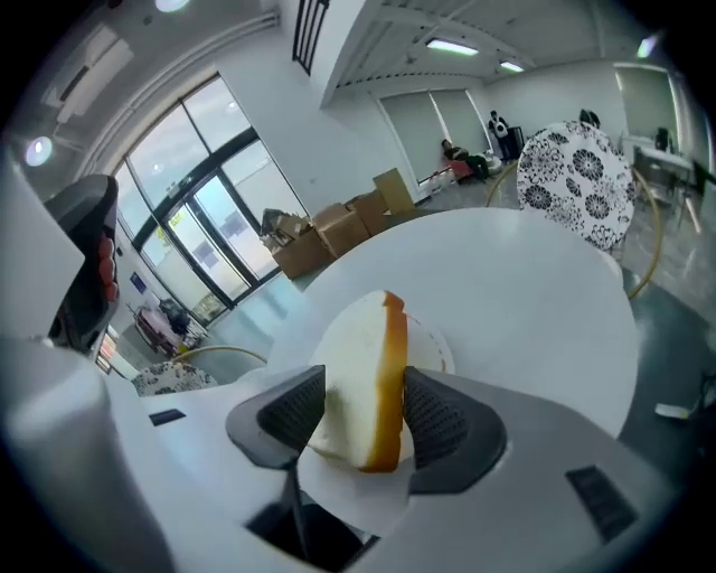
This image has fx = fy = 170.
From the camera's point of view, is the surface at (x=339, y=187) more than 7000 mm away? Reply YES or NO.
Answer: NO
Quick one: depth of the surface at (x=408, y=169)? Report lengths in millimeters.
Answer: Its depth is about 3127 mm.
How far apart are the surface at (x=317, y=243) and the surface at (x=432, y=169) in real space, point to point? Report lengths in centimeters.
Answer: 331.3 cm or so.
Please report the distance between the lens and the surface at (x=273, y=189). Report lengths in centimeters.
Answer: That's 269.6 cm.
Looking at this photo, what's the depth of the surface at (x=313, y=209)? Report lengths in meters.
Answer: Maybe 2.896 m.
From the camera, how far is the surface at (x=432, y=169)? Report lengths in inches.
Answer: 133.6 in from the camera.
